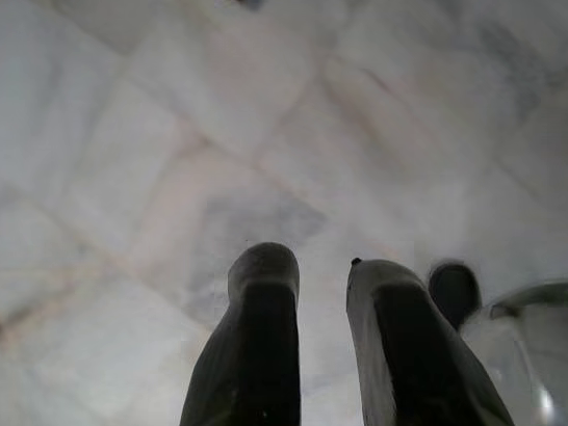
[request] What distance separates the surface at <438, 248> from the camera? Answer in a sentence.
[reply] That's 61.9 cm.
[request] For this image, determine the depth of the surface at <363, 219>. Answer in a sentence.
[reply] That's 63.6 cm.
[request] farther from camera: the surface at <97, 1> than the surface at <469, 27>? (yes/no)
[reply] yes
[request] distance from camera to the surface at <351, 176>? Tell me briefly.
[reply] Roughly 64.0 cm.
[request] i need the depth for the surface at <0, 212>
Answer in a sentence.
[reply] The camera is 77.3 cm from the surface at <0, 212>.
